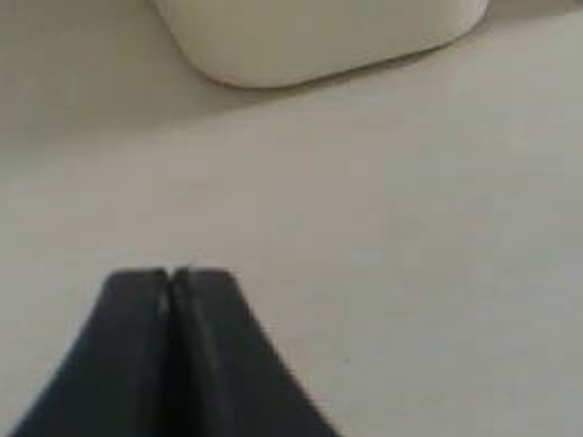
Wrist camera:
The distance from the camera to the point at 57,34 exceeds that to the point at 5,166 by 9.6 centimetres.
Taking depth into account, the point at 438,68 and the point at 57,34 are 20.6 centimetres apart.
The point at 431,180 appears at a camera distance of 45.2 centimetres.
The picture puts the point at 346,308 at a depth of 39.9 centimetres.
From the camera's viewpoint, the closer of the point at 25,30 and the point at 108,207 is the point at 108,207.
